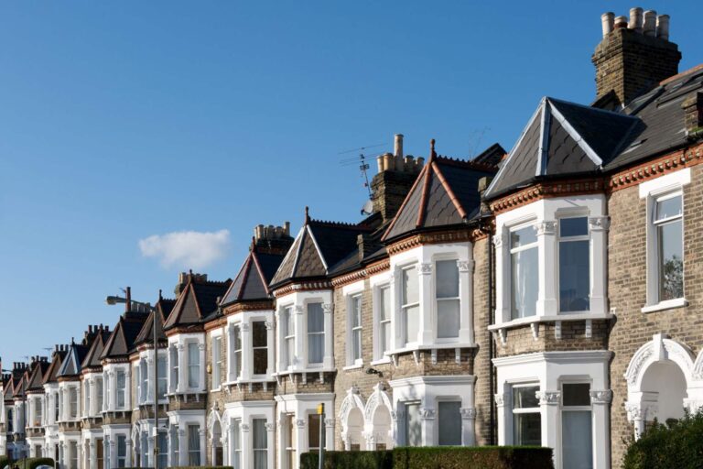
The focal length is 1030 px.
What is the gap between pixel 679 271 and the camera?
18.9 m

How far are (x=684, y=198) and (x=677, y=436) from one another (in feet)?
16.3

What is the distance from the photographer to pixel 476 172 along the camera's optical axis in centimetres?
2698

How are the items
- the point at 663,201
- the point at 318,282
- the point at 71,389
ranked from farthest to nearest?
the point at 71,389
the point at 318,282
the point at 663,201

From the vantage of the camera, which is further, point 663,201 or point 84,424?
point 84,424

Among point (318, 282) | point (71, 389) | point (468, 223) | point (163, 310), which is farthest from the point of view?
point (71, 389)

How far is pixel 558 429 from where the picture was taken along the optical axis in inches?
805

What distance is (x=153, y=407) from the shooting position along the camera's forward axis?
147ft

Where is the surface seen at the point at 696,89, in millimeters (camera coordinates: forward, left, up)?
(21562, -7204, 3033)

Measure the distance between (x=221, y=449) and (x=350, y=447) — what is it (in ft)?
34.4

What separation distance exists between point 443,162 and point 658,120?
21.1 feet

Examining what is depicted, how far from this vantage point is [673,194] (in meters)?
19.1

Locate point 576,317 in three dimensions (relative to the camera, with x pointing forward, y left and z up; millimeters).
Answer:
(20234, -4408, -1625)

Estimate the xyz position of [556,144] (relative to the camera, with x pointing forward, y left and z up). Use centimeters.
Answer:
(2156, -430, 188)

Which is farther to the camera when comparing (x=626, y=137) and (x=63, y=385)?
(x=63, y=385)

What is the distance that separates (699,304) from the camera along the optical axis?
1812 cm

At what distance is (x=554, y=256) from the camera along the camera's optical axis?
20703 mm

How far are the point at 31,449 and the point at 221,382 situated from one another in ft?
123

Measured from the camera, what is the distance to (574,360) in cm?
2028

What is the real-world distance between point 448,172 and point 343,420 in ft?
27.2

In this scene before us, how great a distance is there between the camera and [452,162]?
1054 inches

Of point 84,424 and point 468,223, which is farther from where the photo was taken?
point 84,424

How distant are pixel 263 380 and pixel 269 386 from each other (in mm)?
281
